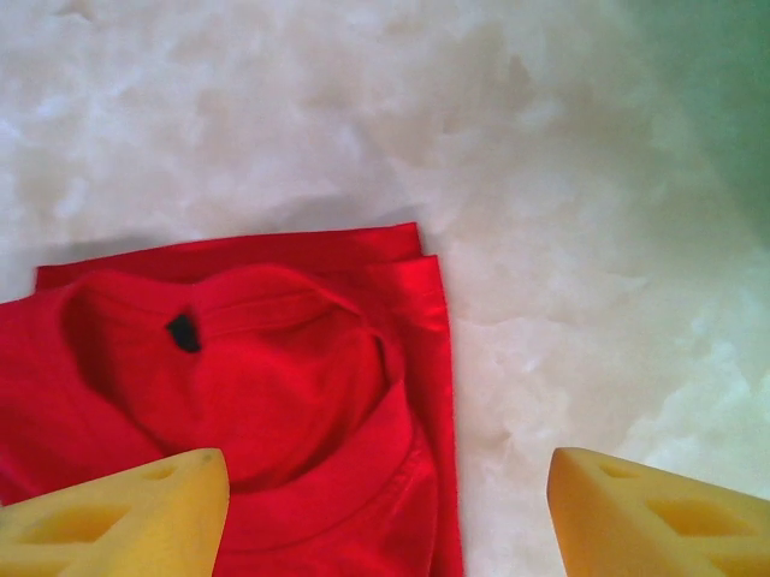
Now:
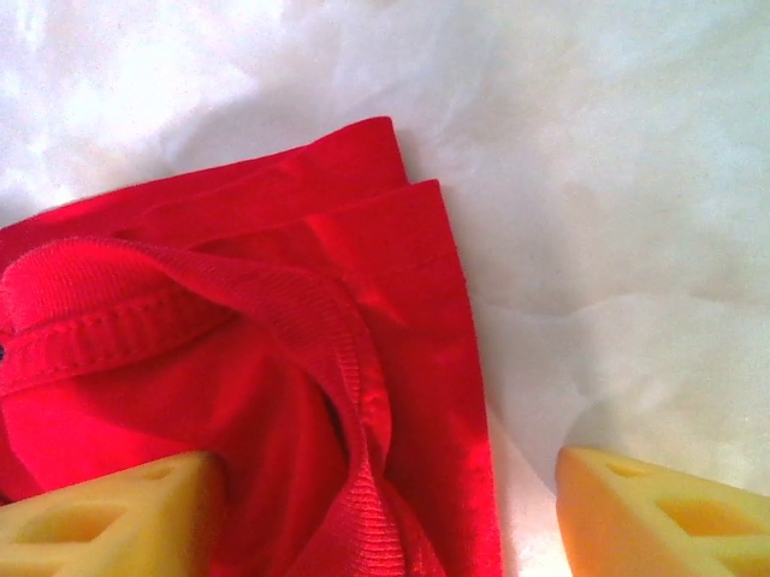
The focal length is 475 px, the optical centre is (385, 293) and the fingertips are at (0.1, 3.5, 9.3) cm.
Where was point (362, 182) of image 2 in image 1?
[397, 251]
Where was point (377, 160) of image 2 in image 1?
[405, 241]
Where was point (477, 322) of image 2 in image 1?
[451, 332]
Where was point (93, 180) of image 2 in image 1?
[220, 229]
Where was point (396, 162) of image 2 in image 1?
[416, 244]
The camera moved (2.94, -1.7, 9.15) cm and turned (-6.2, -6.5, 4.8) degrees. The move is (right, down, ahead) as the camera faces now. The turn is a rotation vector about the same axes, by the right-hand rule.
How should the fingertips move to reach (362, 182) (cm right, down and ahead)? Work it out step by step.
Match in image 1: (397, 251)
Lens distortion: small
Without the rotation = (397, 251) rotated by (6.2, 6.5, -4.8) degrees = (446, 195)
Disparity in x = 446 - 362 = 84 px
Pixels from centre = 446 - 385 = 61 px
Depth = (focal length * move right - pixels from centre * move ahead) / disparity = (475 * 2.94 - 61 * 9.15) / 84 = (1396.5 - 558.15) / 84 = 838.35 / 84 = 10.0 cm
Right of the camera = (x - centre x) * depth / focal length = (362 - 385) * 10.0 / 475 = -0.5 cm
Down from the camera = (y - centre y) * depth / focal length = (182 - 293) * 10.0 / 475 = -2.3 cm
Offset = (right, down, depth) - fingertips = (-0.5, -2.3, 10.0) - (0.1, 3.5, 9.3) = (-0.6, -5.8, 0.7) cm
If I closed now, would that point be between the fingertips? no
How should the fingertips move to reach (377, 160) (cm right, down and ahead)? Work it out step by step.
Match in image 1: (405, 241)
Lens distortion: small
Without the rotation = (405, 241) rotated by (6.2, 6.5, -4.8) degrees = (454, 183)
Disparity in x = 454 - 377 = 77 px
Pixels from centre = 454 - 385 = 69 px
Depth = (focal length * move right - pixels from centre * move ahead) / disparity = (475 * 2.94 - 69 * 9.15) / 77 = (1396.5 - 631.35) / 77 = 765.15 / 77 = 9.9 cm
Right of the camera = (x - centre x) * depth / focal length = (377 - 385) * 9.9 / 475 = -0.2 cm
Down from the camera = (y - centre y) * depth / focal length = (160 - 293) * 9.9 / 475 = -2.8 cm
Offset = (right, down, depth) - fingertips = (-0.2, -2.8, 9.9) - (0.1, 3.5, 9.3) = (-0.3, -6.3, 0.6) cm
If I closed now, would that point be between the fingertips? no
